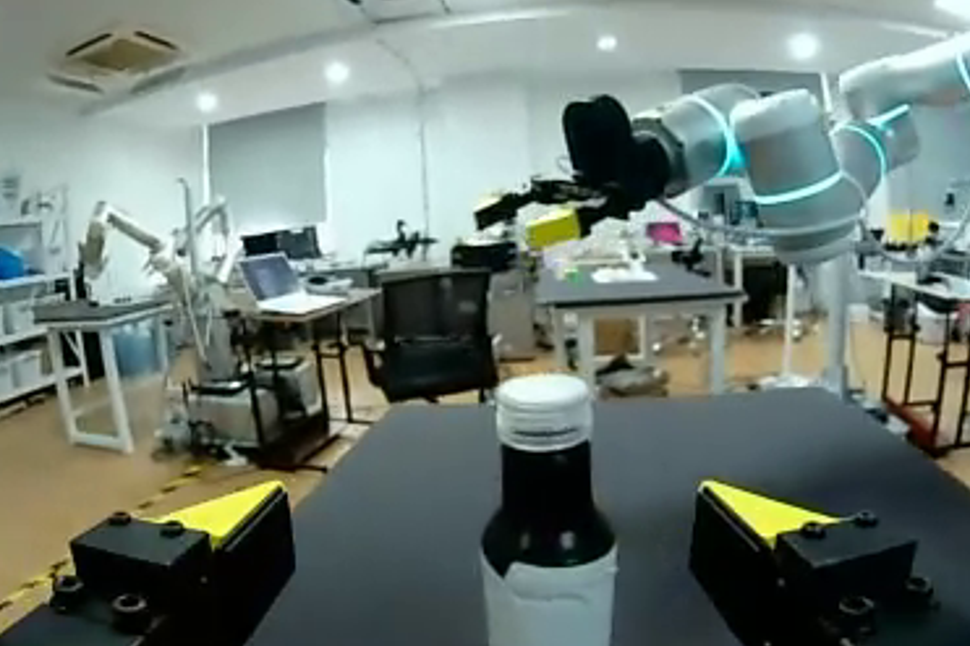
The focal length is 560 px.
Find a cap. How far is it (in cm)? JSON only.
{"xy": [542, 411], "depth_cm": 21.2}
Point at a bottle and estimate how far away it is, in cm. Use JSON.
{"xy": [547, 542], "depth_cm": 20.8}
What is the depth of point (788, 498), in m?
0.441
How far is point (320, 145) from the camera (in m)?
4.498
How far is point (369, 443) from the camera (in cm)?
69.1
